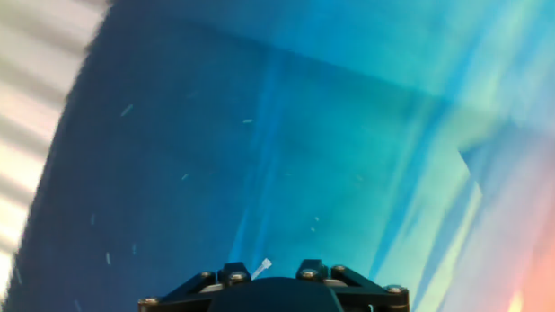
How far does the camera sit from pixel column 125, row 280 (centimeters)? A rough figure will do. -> Approx. 31 cm.
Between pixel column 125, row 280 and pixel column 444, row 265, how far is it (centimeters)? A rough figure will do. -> Approx. 24 cm.
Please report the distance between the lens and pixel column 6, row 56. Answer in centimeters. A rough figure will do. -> Approx. 34 cm.
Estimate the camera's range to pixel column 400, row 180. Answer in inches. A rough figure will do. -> Approx. 12 in.
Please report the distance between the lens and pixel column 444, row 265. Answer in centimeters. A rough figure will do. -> Approx. 29 cm.
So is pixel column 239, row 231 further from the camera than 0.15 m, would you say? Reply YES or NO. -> YES.
